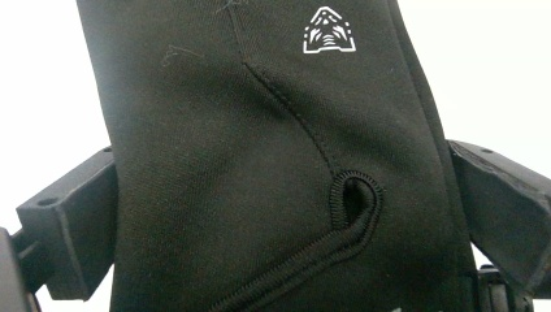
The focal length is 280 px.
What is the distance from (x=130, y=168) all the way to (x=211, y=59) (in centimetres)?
3.6

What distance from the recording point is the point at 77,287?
66 mm

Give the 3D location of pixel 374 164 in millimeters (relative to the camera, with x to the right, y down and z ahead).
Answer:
(26, 2, 73)

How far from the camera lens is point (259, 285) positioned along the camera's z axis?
0.216 ft

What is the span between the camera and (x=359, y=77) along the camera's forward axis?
79 mm

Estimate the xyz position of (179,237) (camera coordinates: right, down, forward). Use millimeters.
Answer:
(-24, 20, 69)

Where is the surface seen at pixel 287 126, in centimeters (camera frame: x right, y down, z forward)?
(0.3, -0.8, 7.5)

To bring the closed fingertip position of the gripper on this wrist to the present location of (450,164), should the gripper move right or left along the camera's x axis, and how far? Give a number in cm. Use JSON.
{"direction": "right", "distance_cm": 3.8}

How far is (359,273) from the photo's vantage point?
0.068m

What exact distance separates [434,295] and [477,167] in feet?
0.114

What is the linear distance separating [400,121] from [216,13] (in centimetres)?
5.9

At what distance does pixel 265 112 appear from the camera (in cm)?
7.5

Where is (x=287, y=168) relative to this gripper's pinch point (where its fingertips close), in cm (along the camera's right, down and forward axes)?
(-0.7, 0.1, -3.9)

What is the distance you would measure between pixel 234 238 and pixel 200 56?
49 mm

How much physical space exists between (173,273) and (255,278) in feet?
0.066

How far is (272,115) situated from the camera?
75mm

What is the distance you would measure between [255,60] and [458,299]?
8.1 centimetres

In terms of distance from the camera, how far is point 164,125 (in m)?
0.076

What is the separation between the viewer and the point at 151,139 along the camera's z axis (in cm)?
7.5

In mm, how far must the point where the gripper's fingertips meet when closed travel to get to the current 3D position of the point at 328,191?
41

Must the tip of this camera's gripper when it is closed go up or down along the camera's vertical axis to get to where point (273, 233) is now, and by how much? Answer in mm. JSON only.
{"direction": "down", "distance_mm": 17}

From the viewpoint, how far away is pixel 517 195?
0.061 m
